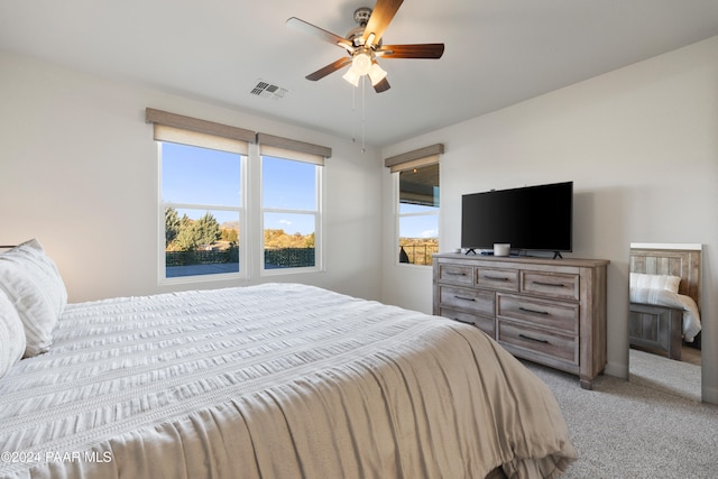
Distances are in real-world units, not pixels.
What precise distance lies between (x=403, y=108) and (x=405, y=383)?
297 cm

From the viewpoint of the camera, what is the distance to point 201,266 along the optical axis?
3.23m

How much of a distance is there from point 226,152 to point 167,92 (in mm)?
735

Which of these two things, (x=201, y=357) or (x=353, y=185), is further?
(x=353, y=185)

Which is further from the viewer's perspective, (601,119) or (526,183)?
(526,183)

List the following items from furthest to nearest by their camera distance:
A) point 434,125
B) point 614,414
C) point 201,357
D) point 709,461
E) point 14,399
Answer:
point 434,125
point 614,414
point 709,461
point 201,357
point 14,399

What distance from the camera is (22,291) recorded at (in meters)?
1.17

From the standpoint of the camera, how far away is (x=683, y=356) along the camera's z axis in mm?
2229

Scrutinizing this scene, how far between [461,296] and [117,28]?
3.59 metres

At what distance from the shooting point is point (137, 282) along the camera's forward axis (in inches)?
110

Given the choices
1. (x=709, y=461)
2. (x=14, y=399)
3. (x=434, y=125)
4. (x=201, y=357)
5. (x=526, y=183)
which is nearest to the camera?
(x=14, y=399)

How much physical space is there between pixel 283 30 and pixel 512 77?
198cm

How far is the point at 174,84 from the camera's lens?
9.00 ft

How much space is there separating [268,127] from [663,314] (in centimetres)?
421

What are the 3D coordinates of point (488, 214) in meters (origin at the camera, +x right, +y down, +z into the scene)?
(1.40, -0.27, 3.15)

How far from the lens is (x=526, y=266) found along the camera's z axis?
2.60 m

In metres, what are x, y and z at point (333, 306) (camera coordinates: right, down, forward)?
(-0.15, 0.40, 1.74)

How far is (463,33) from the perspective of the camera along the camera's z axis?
6.66 feet

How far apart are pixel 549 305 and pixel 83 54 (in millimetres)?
4281

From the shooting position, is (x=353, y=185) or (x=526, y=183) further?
(x=353, y=185)

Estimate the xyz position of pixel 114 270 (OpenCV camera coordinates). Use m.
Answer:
(-2.24, 0.29, 2.69)

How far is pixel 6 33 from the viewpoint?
2051 millimetres

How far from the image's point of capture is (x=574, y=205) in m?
2.79
